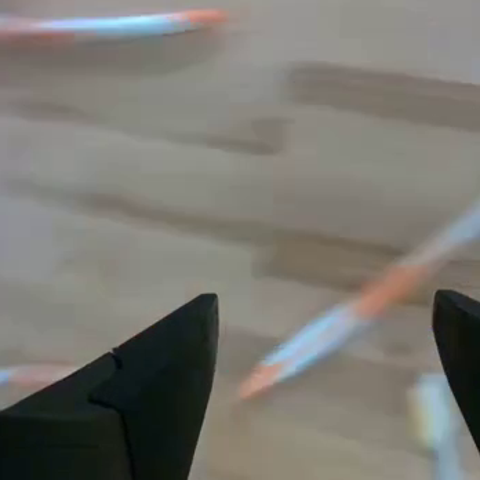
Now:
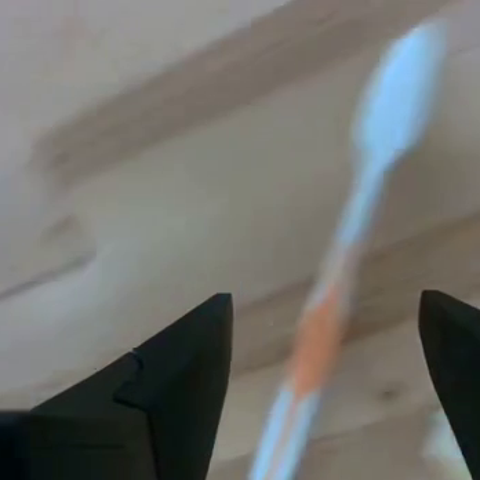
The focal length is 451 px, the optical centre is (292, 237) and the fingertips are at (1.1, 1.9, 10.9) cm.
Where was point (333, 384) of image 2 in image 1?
[376, 322]
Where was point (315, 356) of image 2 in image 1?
[379, 299]
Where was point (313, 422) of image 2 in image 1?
[342, 341]
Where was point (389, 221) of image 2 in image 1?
[475, 244]
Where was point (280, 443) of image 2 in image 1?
[310, 343]
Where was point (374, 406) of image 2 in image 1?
[379, 352]
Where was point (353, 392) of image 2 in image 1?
[376, 336]
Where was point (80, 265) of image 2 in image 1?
[260, 152]
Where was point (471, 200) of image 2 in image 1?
out of view
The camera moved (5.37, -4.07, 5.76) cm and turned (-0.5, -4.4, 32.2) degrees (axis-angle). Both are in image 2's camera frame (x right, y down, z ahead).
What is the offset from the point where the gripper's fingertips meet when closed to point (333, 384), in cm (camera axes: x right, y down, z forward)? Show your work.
In image 1: (376, 322)
Lens distortion: small
With the camera's turn undone = (376, 322) rotated by (0.5, 4.4, -32.2) degrees = (443, 251)
Shift in y = 251 − 384 = -133 px
Pixels from centre = 251 − 237 = 14 px
Depth = (focal length × move down − pixels from centre × move ahead) / shift = (451 × (-4.07) − 14 × 5.76) / (-133) = (-1835.57 − 80.64) / (-133) = -1916.21 / (-133) = 14.4 cm
Right of the camera = (x − centre x) × depth / focal length = (333 − 292) × 14.4 / 451 = 1.3 cm
Down from the camera = (y − centre y) × depth / focal length = (384 − 237) × 14.4 / 451 = 4.7 cm
From the fingertips = (right, down, depth) − fingertips = (1.3, 4.7, 14.4) − (1.1, 1.9, 10.9) = (0.2, 2.8, 3.5) cm
Would closing now pinch that exact spot? no
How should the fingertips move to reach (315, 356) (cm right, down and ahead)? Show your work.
In image 1: (379, 299)
Lens distortion: small
With the camera's turn undone = (379, 299) rotated by (0.5, 4.4, -32.2) degrees = (433, 230)
Shift in y = 230 − 356 = -126 px
Pixels from centre = 230 − 237 = -7 px
Depth = (focal length × move down − pixels from centre × move ahead) / shift = (451 × (-4.07) − (-7) × 5.76) / (-126) = (-1835.57 − (-40.32)) / (-126) = -1795.25 / (-126) = 14.2 cm
Right of the camera = (x − centre x) × depth / focal length = (315 − 292) × 14.2 / 451 = 0.7 cm
Down from the camera = (y − centre y) × depth / focal length = (356 − 237) × 14.2 / 451 = 3.7 cm
From the fingertips = (right, down, depth) − fingertips = (0.7, 3.7, 14.2) − (1.1, 1.9, 10.9) = (-0.4, 1.8, 3.3) cm
Would closing now pinch that exact spot? no
